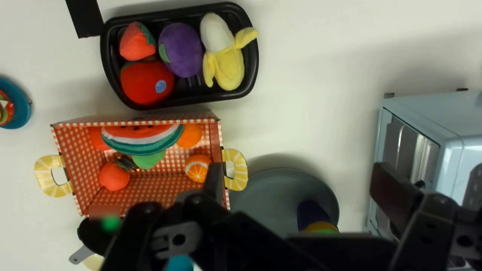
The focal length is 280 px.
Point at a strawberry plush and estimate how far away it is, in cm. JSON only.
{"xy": [135, 42], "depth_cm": 41.2}
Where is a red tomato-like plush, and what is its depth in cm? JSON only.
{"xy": [145, 83], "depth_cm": 43.1}
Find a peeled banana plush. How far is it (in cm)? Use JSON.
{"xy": [226, 60], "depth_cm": 42.5}
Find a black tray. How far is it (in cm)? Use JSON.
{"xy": [191, 83], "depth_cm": 49.6}
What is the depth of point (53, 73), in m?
0.493
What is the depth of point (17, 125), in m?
0.521
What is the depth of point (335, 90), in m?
0.511
